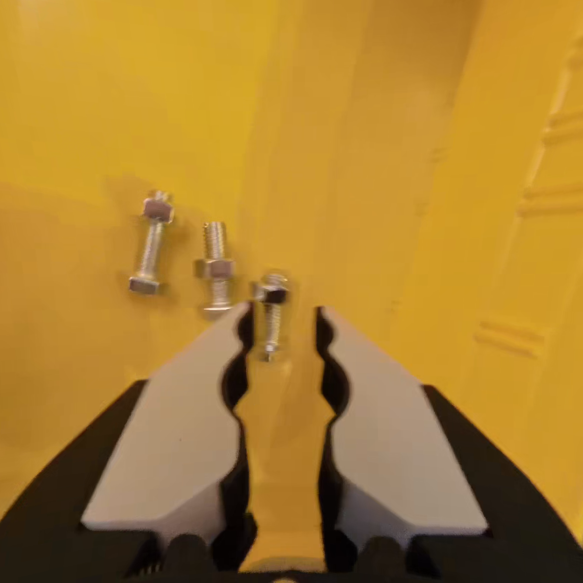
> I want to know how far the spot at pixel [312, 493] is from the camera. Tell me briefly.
0.187 m from the camera.
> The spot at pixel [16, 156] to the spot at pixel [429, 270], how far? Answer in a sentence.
It comes to 0.164 m.
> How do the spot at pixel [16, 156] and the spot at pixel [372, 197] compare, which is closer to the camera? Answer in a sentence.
It's the spot at pixel [16, 156].
